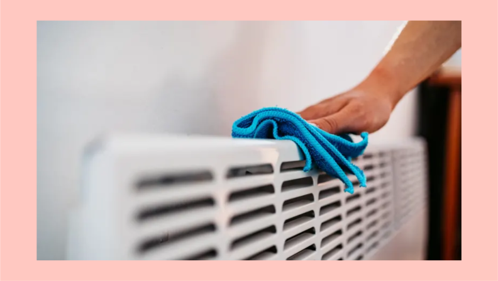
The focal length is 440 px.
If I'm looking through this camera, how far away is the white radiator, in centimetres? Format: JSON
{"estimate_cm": 51.9}

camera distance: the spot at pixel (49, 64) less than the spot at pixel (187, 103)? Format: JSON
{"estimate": true}

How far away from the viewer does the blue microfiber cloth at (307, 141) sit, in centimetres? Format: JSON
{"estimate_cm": 60.6}

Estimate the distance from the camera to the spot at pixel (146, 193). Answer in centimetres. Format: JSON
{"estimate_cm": 44.4}

